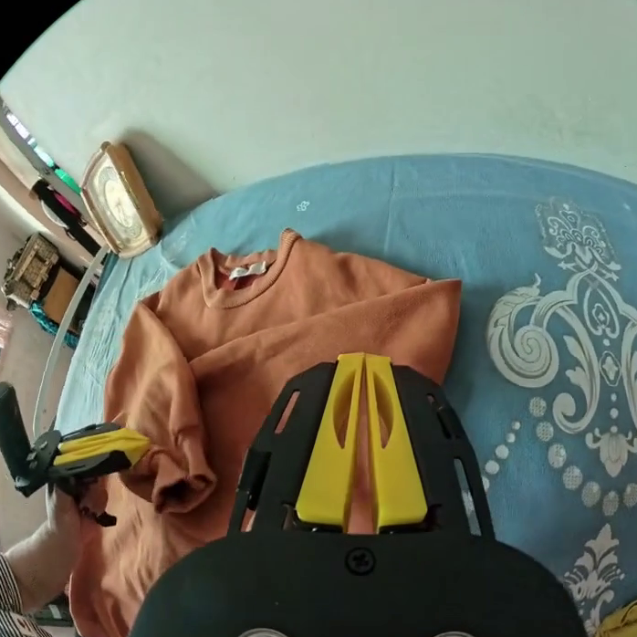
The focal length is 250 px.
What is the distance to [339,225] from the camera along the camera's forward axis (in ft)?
1.061

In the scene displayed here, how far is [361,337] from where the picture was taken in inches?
8.10

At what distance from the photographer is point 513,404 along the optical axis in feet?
0.484

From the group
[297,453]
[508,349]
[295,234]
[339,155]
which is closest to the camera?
[297,453]

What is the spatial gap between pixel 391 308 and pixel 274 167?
1.503 ft

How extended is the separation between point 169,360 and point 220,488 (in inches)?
6.48

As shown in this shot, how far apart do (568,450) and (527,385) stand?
0.063 metres

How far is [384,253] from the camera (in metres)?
0.271

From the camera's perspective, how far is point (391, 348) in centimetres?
19.1

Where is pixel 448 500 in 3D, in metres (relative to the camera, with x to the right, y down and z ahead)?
(0.033, 0.047, 0.049)

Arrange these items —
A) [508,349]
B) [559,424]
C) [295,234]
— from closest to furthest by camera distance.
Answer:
1. [559,424]
2. [508,349]
3. [295,234]

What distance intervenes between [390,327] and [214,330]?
230 millimetres

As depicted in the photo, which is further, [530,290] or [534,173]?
[534,173]

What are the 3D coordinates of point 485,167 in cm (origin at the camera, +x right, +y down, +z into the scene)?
(22.4, -22.9, 28.3)

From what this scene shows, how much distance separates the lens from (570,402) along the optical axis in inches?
4.91

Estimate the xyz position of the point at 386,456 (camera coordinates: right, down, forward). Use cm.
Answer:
(1.9, 4.0, 6.5)

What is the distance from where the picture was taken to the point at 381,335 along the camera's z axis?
19.8 centimetres

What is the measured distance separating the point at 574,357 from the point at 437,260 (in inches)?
6.28

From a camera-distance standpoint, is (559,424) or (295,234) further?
(295,234)

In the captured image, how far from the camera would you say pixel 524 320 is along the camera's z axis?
17.3cm

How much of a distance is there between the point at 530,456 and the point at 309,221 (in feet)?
1.215

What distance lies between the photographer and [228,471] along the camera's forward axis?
21.9cm

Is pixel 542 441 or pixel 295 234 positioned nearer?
pixel 542 441
